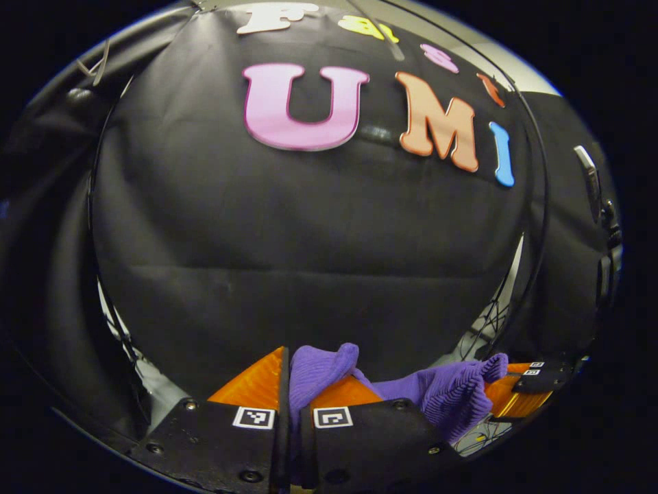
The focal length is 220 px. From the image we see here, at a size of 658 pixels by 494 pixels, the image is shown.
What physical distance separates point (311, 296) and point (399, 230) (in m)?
0.27

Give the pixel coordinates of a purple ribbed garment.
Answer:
(447, 394)

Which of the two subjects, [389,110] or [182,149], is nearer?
[182,149]

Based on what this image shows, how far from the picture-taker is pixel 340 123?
0.41 meters

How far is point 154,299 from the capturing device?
0.35 m

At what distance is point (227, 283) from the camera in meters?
0.42

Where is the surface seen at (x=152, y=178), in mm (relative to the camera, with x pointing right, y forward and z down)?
(-342, 309, -161)

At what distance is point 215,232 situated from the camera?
39.0 centimetres

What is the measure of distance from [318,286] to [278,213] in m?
0.20

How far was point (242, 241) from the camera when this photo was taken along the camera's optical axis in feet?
1.36

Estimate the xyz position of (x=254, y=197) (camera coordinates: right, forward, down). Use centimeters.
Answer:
(-14.4, 40.3, -11.2)

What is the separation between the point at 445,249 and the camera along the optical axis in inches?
21.87

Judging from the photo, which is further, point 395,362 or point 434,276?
point 395,362

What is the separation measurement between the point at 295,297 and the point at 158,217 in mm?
353

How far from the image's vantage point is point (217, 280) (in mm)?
408

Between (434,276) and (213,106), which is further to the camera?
(434,276)

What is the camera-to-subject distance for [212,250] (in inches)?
15.51

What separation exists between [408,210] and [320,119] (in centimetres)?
31.1
